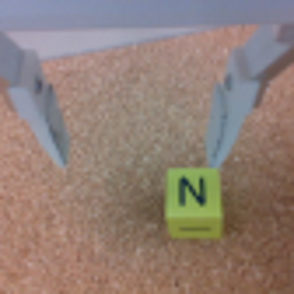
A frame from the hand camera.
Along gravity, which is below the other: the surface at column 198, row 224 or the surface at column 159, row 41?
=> The surface at column 159, row 41 is lower.
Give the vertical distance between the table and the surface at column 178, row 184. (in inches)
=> Its height is 1.4 inches.
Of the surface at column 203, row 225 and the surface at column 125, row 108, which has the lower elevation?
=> It's the surface at column 125, row 108.
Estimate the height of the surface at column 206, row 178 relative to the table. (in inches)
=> Its height is 1.4 inches.
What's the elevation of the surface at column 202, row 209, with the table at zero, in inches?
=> It's 1.4 inches up.
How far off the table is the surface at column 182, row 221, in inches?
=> It's 1.2 inches up.
